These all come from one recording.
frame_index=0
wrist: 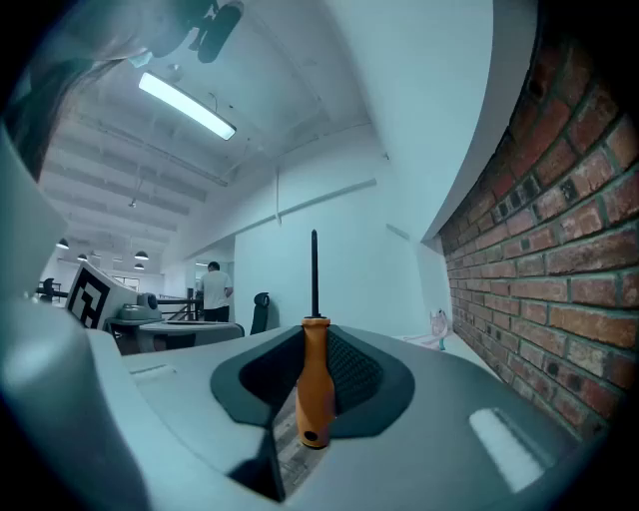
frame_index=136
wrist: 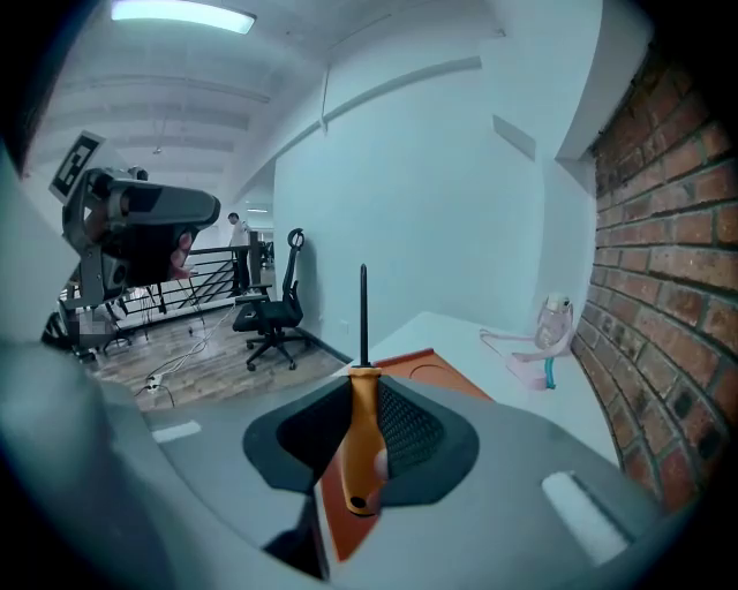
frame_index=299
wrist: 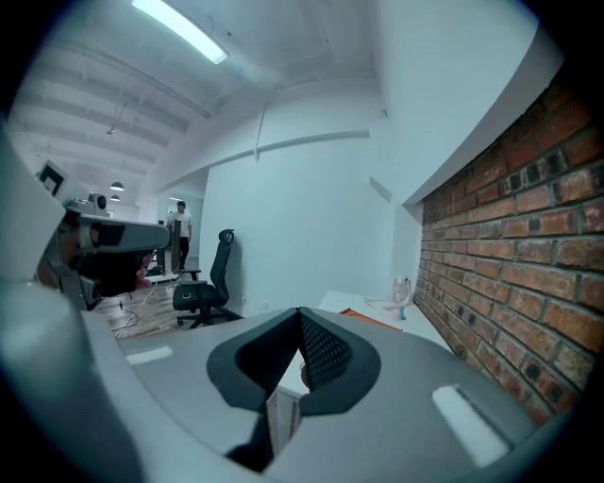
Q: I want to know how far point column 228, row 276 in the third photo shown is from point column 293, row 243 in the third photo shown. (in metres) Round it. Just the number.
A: 1.0
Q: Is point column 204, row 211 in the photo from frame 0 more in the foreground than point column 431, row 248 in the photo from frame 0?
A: no
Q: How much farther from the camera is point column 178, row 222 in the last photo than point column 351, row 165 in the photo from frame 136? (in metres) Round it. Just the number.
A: 1.4
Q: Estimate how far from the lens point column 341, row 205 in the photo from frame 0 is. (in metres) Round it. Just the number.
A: 1.5
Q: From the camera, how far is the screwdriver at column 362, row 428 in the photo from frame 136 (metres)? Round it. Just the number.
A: 0.1
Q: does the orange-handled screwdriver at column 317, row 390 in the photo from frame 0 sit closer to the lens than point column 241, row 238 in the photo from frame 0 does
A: yes
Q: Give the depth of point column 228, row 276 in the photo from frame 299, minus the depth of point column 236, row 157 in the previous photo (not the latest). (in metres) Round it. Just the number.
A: -1.0
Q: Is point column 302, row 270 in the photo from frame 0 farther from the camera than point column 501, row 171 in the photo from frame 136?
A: yes
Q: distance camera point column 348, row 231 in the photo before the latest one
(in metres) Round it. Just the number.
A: 1.2
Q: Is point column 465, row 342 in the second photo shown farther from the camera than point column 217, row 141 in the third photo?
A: no
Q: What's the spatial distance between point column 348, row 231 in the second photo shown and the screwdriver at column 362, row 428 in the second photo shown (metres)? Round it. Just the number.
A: 1.2
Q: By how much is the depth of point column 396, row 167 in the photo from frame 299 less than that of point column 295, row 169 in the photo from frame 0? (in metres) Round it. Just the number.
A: 1.0
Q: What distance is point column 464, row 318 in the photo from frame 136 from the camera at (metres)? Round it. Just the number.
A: 0.8
